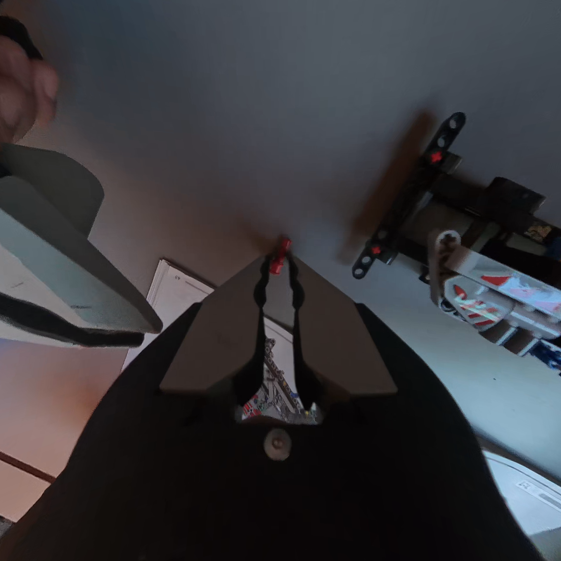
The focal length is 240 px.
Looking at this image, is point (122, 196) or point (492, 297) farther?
point (122, 196)

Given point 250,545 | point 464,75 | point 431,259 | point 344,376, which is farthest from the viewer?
point 464,75

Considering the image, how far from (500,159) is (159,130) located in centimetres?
18.5

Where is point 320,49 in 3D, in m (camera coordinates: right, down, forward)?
(0.020, -0.112, 0.114)

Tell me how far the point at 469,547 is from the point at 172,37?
206mm

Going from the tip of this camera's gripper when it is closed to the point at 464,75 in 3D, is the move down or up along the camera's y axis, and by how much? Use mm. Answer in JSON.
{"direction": "up", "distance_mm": 81}

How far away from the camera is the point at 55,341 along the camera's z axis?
8.3cm

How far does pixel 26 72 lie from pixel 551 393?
0.342m

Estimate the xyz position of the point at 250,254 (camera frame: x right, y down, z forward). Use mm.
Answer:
(-20, -17, 156)

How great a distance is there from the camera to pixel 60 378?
0.739 ft

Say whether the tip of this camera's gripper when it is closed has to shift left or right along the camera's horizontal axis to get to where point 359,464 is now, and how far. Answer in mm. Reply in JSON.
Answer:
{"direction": "right", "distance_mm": 16}

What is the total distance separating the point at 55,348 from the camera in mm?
212

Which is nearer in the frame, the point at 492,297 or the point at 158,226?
the point at 492,297

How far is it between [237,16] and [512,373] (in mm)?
266

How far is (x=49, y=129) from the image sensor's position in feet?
0.475

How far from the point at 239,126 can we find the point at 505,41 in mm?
127

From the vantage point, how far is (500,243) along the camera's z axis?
0.107 meters

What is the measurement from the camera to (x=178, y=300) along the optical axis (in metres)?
0.176

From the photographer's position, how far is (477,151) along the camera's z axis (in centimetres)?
12.0

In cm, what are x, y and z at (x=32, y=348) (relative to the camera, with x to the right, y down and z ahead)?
(-22.7, 6.2, 21.6)

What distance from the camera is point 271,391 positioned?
0.615 ft

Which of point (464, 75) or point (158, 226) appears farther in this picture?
point (158, 226)

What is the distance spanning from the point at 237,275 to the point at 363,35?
0.127 m

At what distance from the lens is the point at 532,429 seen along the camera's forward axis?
173 mm

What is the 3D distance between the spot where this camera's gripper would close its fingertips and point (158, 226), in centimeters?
8.5

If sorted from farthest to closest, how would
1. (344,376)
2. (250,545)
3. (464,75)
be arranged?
(464,75)
(344,376)
(250,545)

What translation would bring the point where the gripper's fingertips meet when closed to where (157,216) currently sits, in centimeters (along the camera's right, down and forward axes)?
(-8.1, -2.7, 0.3)
